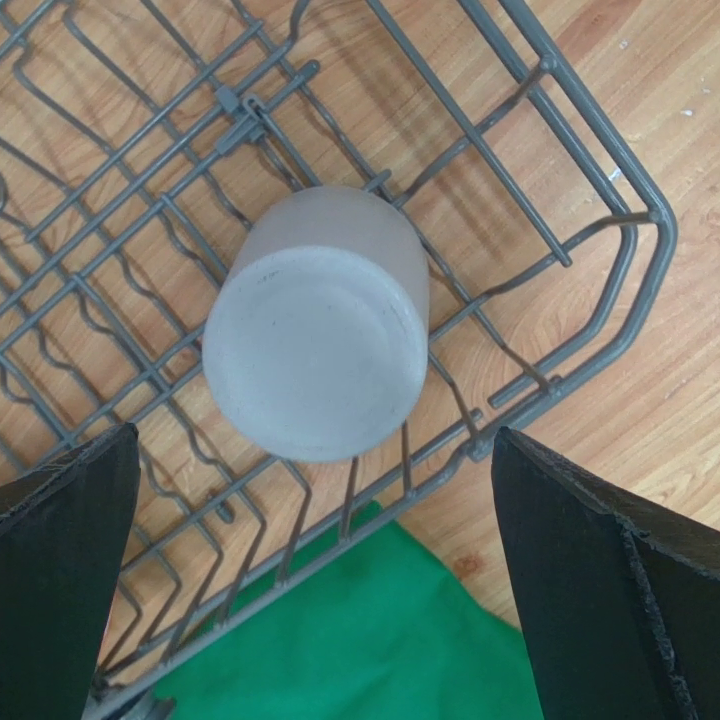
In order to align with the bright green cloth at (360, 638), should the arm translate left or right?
Right.
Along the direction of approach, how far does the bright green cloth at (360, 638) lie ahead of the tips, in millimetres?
~20 mm.
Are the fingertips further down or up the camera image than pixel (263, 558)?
Up.
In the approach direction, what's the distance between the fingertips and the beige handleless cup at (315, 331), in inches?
~1.7 in.
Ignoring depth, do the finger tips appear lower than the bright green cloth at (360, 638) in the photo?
No.
